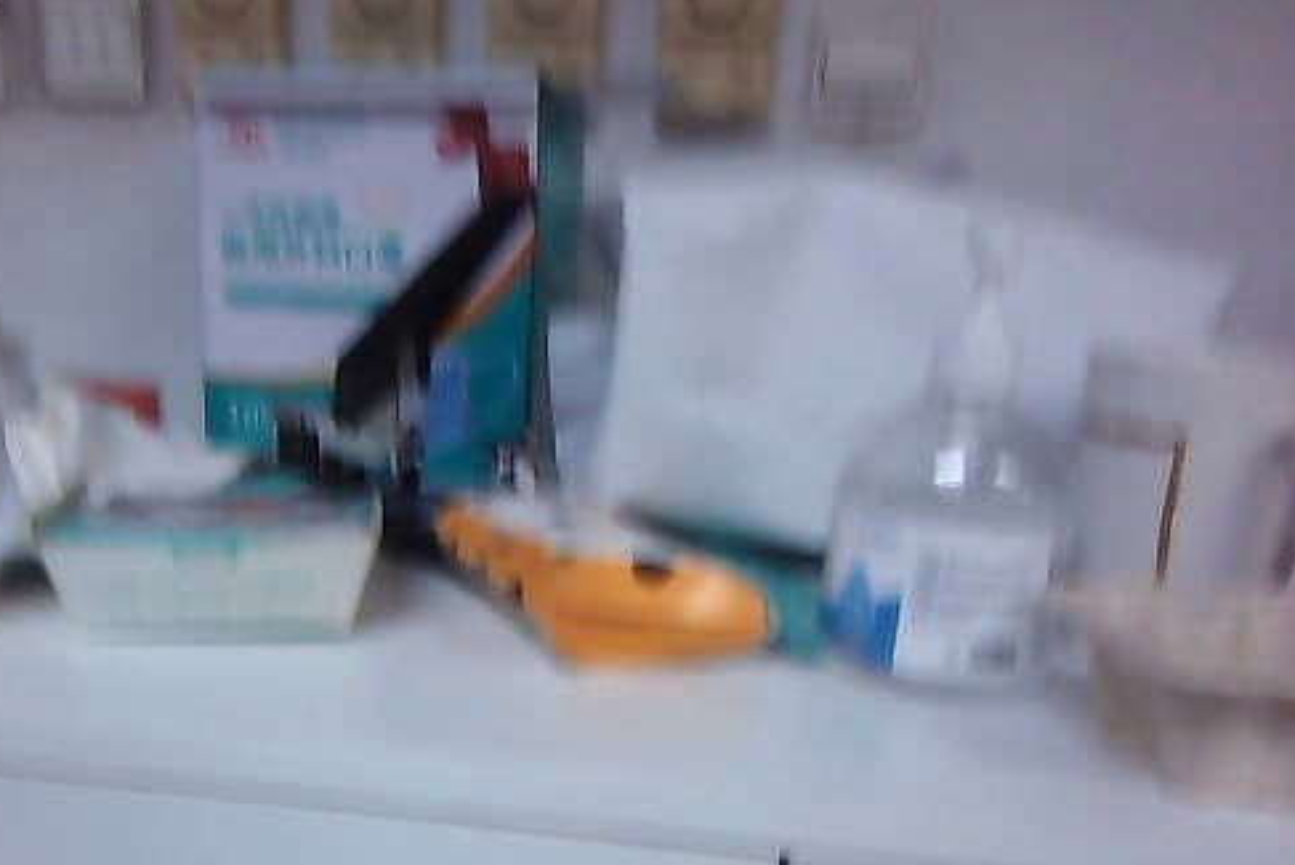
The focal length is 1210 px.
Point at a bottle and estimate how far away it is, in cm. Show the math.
Location: (953, 499)
Edges: (922, 682), (996, 240)
Apparent size = √((996 - 922)² + (682 - 240)²) = 448 px
Actual size ≈ 15.7 cm
Depth = focal length · actual size / apparent size = 1210 · 15.7 / 448 = 42.4 cm
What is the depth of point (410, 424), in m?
0.655
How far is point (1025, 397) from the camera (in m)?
0.541
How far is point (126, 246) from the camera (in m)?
1.032
